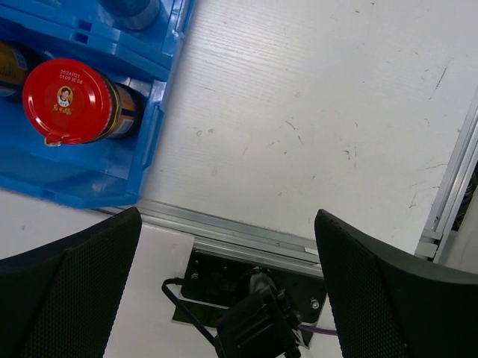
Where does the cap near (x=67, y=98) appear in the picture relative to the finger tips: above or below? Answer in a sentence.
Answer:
The cap near (x=67, y=98) appears above the finger tips in the picture.
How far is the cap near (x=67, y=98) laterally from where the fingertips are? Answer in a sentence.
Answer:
The sideways correction needed to align the end effector with the cap near (x=67, y=98) is 12.6 cm left.
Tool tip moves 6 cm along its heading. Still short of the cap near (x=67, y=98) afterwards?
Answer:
Yes.
